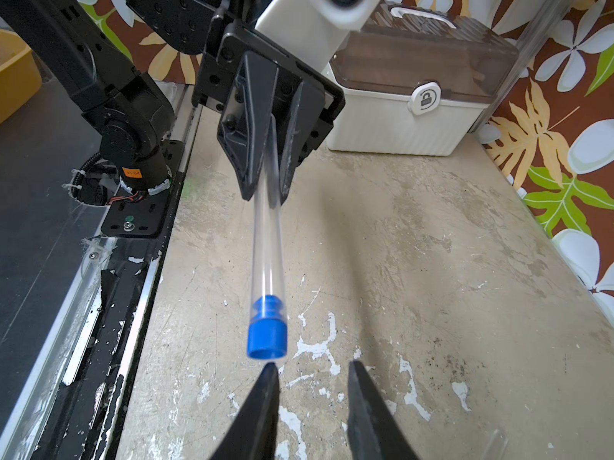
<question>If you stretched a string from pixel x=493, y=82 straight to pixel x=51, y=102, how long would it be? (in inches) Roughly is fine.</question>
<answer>32</answer>
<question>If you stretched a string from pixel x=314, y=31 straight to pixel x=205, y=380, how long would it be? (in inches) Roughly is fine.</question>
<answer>13</answer>
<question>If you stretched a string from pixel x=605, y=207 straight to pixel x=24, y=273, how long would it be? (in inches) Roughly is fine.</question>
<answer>35</answer>
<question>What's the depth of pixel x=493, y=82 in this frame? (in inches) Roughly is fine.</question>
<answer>18</answer>
